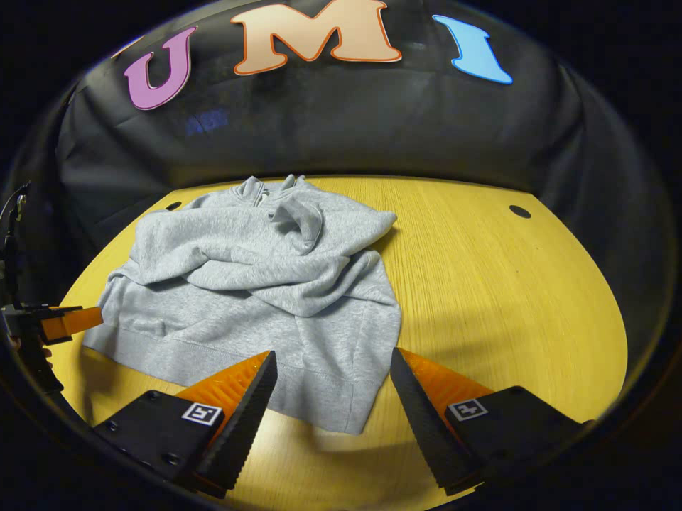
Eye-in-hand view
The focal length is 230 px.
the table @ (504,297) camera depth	23.1 centimeters
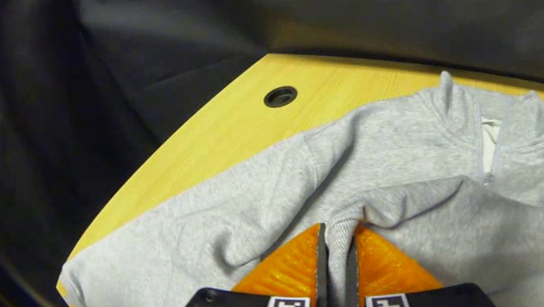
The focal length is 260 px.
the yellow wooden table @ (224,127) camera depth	38.5 centimeters
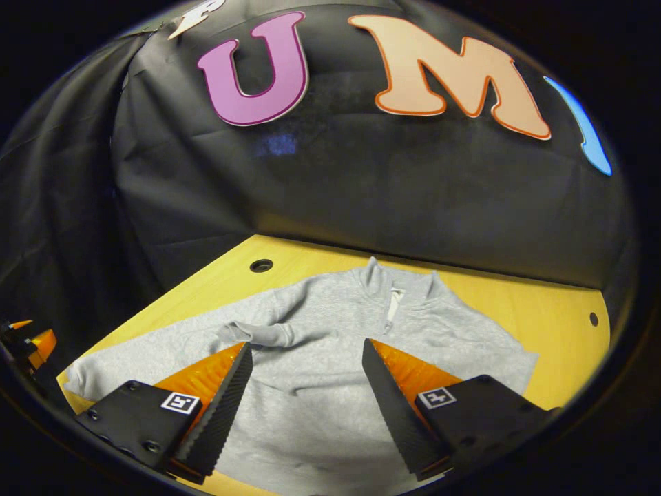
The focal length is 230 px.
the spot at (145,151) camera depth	40.0 centimeters
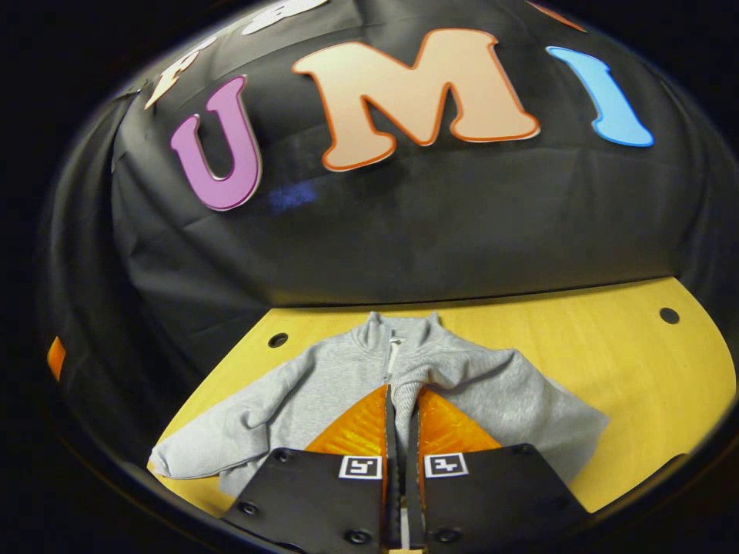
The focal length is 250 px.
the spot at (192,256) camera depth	54.4 centimeters
